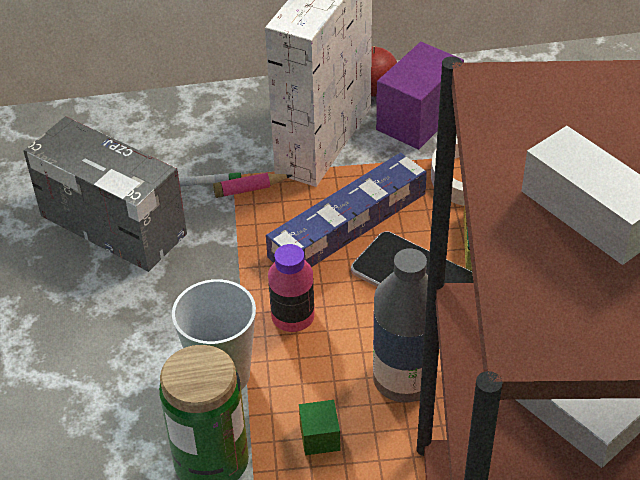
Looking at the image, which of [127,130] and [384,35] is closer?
[127,130]

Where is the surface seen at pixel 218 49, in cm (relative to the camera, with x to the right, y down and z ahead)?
(-14.5, -27.3, 172.2)

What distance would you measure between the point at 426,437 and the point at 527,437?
26.5 cm

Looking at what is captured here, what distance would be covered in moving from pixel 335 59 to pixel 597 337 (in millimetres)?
750

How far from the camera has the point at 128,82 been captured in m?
1.74

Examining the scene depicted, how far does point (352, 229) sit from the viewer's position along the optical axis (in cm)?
134.7

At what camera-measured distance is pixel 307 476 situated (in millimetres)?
1151

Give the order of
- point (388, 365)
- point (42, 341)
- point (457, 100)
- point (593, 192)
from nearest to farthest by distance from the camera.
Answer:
point (593, 192)
point (457, 100)
point (388, 365)
point (42, 341)

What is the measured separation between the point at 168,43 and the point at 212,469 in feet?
2.55

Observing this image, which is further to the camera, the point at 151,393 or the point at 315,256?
the point at 315,256

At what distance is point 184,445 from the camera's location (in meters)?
1.09

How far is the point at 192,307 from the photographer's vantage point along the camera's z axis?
1196 millimetres

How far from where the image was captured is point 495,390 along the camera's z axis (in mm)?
634

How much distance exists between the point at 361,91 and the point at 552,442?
68.2 centimetres

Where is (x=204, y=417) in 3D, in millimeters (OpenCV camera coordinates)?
(-101, 155, 1052)

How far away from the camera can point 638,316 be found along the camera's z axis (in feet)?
2.19

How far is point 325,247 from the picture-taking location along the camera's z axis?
1331 mm
